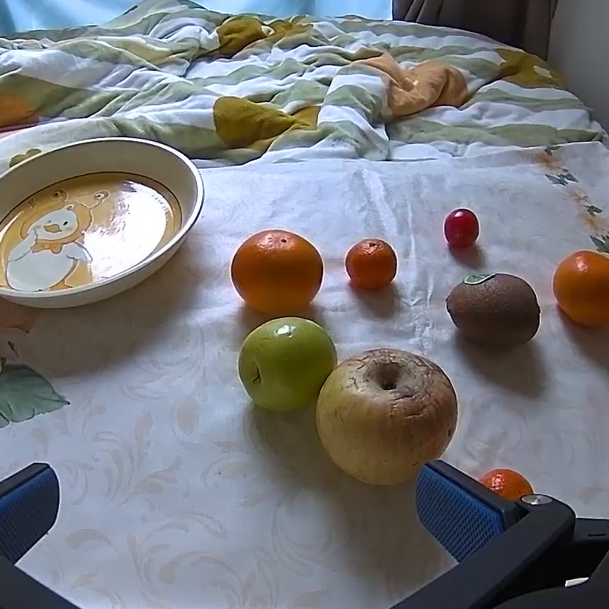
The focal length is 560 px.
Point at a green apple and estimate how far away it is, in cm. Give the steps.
Pixel: (288, 356)
Edges: (258, 405), (309, 320)
Span in the image = √((309 - 258)² + (405 - 320)²) = 99 px
Physical span ≈ 5.4 cm
Depth = focal length · physical span / span in the image = 560 · 5.4 / 99 = 30.5 cm
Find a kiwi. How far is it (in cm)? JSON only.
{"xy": [491, 309], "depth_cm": 31.9}
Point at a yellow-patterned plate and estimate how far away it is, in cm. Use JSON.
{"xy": [80, 222], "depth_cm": 42.9}
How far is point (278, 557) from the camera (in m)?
0.262
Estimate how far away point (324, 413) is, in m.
0.267
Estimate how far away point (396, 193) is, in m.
0.444
